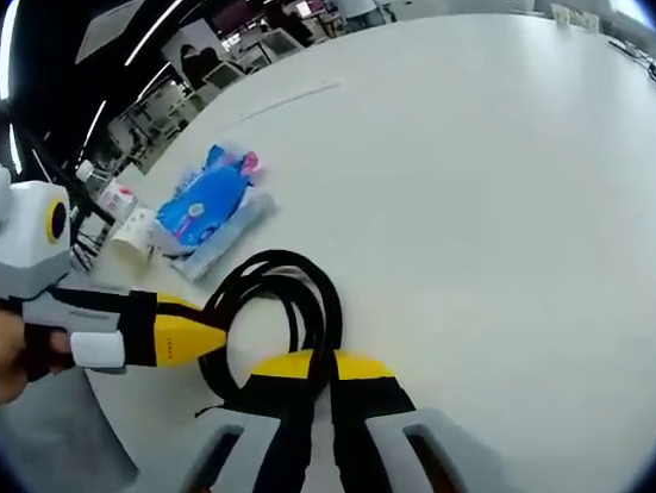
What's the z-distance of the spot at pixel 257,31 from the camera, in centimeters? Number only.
232.0
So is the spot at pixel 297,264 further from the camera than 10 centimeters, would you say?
Yes
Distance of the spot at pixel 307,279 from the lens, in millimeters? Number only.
164
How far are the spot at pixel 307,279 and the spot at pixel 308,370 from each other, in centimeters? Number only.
7.9
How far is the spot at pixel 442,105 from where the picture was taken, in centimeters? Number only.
21.0
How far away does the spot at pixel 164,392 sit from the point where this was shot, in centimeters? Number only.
15.7
